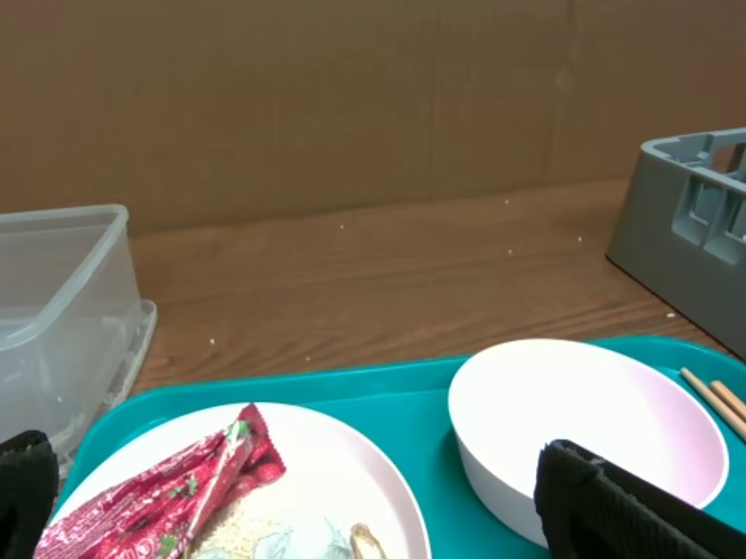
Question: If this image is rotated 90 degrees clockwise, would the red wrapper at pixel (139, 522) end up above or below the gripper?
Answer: above

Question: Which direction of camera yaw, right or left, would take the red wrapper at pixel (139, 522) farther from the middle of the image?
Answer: right

